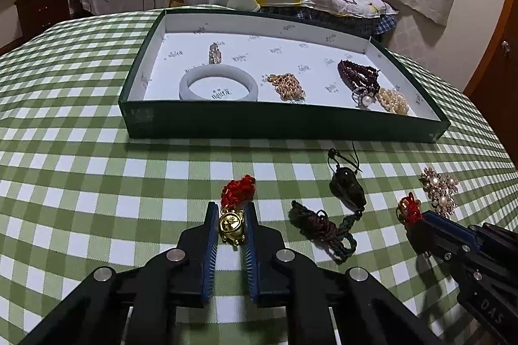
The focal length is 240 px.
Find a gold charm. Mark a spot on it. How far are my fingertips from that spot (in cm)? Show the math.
Where the fingertips would meet: pixel (231, 213), depth ≈ 13.1 cm
Gold charm: pixel (230, 222), depth ≈ 12.5 cm
Ahead = object depth - fingertip depth = 12.5 - 13.1 = -0.6 cm
Right of the fingertips ≈ -0.1 cm
Down from the fingertips ≈ 0.3 cm
Total distance = √(ahead² + right² + down²) = √((-0.6)² + (-0.1)² + 0.3²) = 0.7 cm
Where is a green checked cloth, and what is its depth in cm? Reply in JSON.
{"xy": [40, 192], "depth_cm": 12.3}
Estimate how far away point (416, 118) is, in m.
0.169
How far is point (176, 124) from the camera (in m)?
0.155
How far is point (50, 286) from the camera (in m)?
0.087
